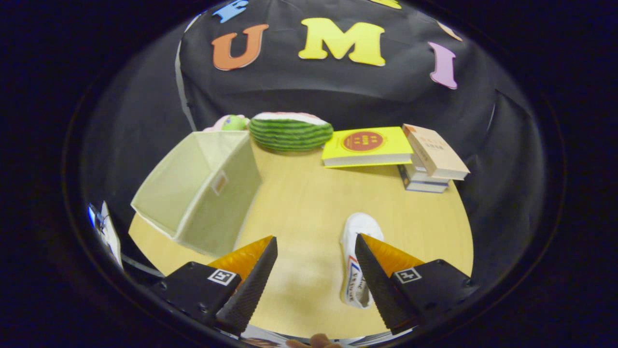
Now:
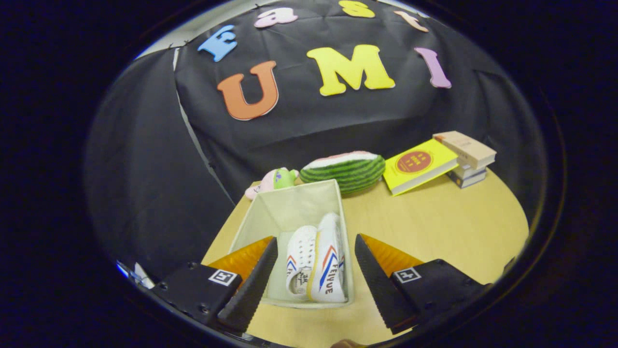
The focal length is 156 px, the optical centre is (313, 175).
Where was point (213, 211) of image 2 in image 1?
hidden
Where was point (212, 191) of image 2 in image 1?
hidden
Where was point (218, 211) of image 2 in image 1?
hidden
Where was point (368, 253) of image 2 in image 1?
on the gripper
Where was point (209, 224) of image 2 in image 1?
hidden
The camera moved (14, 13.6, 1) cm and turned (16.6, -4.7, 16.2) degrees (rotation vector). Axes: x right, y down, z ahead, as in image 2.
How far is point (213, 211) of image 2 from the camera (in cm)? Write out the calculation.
Match in image 1: hidden, so can't triangulate
Estimated depth ≈ 82.5 cm
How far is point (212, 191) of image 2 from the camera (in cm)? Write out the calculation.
Match in image 1: hidden, so can't triangulate
Estimated depth ≈ 86.0 cm
